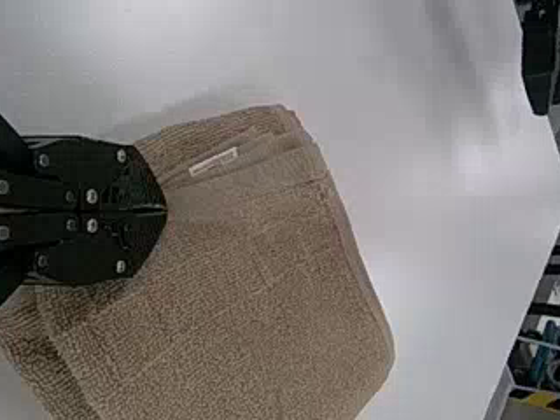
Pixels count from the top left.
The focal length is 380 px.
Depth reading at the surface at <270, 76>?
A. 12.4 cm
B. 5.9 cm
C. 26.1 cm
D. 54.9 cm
C

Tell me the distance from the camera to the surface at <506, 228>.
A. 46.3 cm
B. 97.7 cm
A

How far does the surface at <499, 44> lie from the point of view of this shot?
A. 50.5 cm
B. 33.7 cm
A

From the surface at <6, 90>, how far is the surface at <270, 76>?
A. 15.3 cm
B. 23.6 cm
A

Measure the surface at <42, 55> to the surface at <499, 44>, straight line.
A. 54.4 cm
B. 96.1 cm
A

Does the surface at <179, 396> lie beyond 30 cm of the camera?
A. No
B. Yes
A

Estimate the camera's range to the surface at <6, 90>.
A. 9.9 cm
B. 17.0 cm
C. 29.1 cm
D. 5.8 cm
B

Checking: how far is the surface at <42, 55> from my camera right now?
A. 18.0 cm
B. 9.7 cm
A

